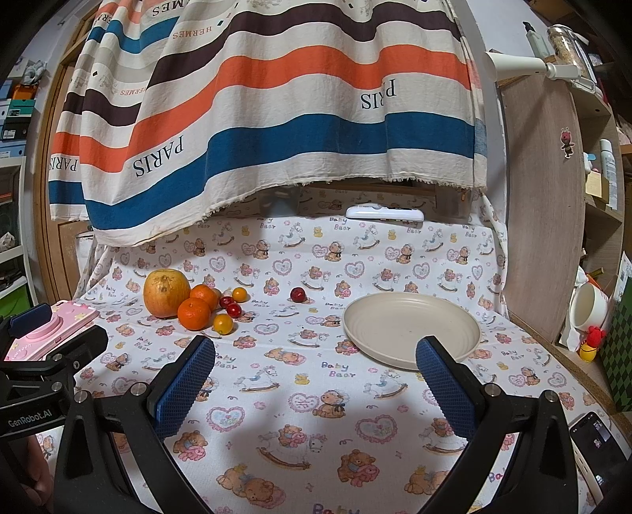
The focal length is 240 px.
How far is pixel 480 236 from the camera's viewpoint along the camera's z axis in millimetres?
405

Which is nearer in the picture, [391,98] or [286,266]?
[391,98]

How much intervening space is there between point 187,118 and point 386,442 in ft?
1.757

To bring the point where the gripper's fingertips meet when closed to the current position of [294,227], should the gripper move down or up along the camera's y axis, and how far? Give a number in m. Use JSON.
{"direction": "up", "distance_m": 0.104}

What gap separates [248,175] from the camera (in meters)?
0.342

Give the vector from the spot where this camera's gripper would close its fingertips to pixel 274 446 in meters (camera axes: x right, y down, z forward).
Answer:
(-0.034, 0.105, 0.021)

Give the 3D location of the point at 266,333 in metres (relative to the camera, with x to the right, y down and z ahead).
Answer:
(-0.067, 0.092, 0.320)

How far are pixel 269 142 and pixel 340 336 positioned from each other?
32.1cm

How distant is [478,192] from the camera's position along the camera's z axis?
0.420 m

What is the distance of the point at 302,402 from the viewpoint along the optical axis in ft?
0.656

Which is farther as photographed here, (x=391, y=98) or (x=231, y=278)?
(x=231, y=278)

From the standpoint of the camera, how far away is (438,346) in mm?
89

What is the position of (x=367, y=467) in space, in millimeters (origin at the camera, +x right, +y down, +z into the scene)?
(38, 148, 131)

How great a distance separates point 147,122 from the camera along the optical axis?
0.315 meters

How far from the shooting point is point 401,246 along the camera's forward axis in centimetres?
41.7

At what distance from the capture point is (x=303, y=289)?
0.426m

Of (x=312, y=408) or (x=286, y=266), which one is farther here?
(x=286, y=266)

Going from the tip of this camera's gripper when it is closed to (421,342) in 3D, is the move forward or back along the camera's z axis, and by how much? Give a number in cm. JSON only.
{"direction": "back", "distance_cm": 3.0}

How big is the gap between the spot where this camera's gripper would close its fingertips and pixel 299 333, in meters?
0.203

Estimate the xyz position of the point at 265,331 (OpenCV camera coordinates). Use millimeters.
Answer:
(-71, 90, 327)

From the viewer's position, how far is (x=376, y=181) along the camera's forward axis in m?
0.569

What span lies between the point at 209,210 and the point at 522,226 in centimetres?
54.8

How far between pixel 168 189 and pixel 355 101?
1.260 ft

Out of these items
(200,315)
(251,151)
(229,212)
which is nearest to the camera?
(200,315)

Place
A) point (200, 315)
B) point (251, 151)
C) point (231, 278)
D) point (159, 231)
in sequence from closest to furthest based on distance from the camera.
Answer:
point (200, 315), point (251, 151), point (159, 231), point (231, 278)

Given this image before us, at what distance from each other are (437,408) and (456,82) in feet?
1.531

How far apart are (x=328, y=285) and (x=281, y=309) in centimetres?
10.0
